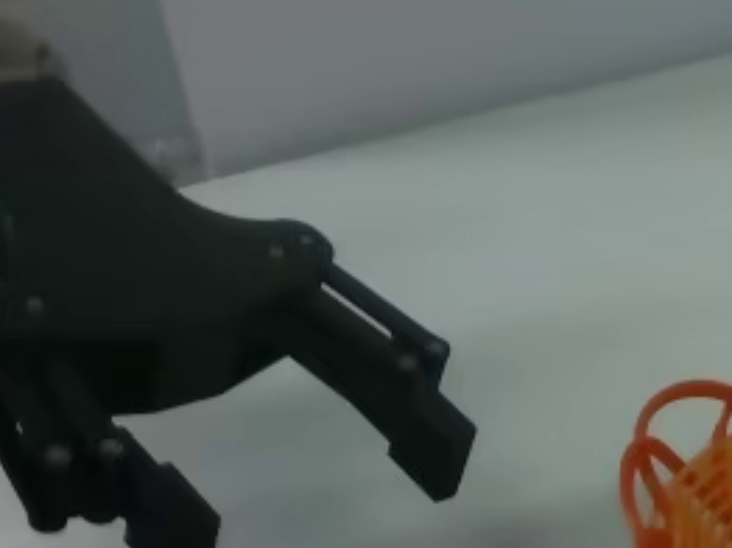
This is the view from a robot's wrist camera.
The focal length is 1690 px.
what is distance of the surface at (406, 104) to the camera
Report lengths in centimetres. Just the number. 86.1
what is distance of the surface at (115, 437) to the camera
Report lengths in centimetres. Just the number. 35.6
what is distance of the surface at (244, 116) to the camera
Report lengths in centimetres. Just the number. 84.8
